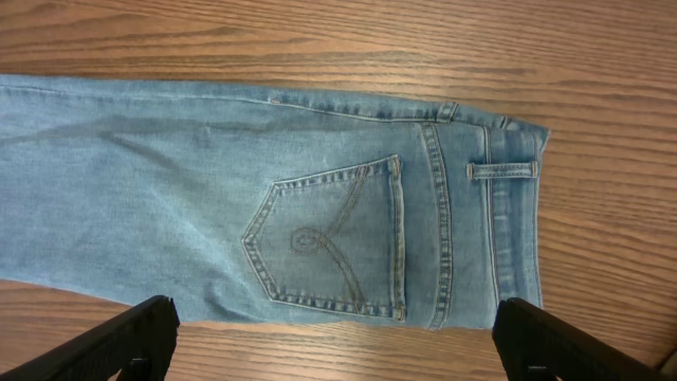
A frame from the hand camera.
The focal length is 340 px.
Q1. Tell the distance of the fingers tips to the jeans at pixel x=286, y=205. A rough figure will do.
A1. about 239 millimeters

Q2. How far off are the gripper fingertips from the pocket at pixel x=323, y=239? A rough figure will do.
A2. about 235 millimeters

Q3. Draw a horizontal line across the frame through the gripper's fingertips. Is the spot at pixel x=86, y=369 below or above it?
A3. below

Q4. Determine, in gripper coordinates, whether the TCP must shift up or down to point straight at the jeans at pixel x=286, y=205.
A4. down

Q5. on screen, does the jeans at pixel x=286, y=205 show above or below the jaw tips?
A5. above

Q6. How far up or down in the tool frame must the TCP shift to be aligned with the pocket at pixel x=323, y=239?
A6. down 110 millimeters

